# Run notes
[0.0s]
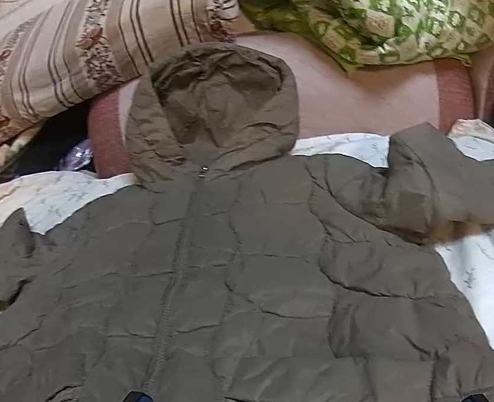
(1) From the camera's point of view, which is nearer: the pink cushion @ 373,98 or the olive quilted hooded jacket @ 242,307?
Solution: the olive quilted hooded jacket
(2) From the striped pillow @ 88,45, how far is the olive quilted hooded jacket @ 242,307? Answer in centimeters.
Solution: around 61.5 cm
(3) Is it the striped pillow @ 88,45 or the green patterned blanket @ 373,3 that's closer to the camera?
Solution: the green patterned blanket
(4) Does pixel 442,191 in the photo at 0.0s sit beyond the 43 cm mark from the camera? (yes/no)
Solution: no
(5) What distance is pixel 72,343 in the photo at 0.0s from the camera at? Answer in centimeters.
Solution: around 29.2 cm
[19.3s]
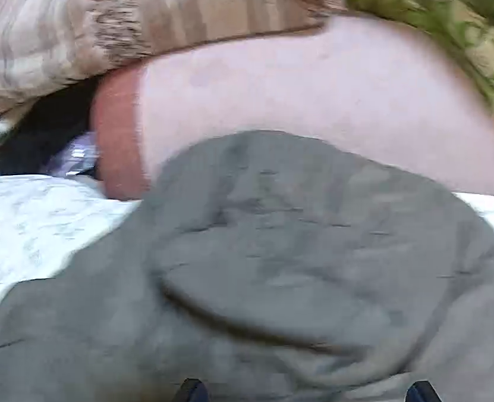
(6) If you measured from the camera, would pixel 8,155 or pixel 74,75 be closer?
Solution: pixel 74,75
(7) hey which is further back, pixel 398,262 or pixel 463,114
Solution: pixel 463,114
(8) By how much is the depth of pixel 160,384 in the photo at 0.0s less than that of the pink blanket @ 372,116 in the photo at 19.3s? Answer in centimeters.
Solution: 16.9 cm
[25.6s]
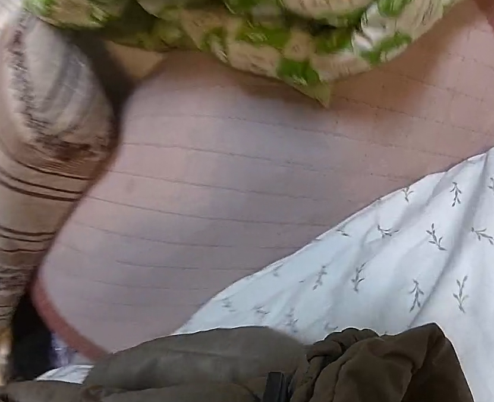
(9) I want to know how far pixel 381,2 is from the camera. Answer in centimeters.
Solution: around 19.1 cm
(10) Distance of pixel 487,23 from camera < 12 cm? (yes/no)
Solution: no
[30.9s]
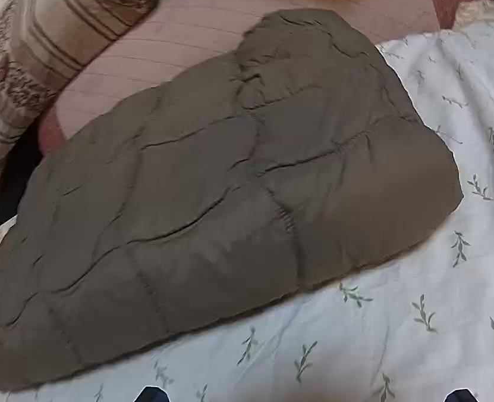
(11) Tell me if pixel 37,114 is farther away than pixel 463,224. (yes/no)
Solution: yes
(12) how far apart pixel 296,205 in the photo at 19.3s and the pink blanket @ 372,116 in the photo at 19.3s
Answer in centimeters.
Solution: around 24.9 cm
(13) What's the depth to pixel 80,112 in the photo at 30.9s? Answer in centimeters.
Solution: around 57.2 cm
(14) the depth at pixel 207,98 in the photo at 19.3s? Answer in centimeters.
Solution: around 44.4 cm
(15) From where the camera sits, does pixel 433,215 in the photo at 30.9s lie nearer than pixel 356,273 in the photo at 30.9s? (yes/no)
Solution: yes
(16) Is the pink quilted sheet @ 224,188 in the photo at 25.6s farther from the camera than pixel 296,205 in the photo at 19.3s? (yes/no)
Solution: yes
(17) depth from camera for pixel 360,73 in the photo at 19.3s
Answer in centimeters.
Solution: around 41.6 cm
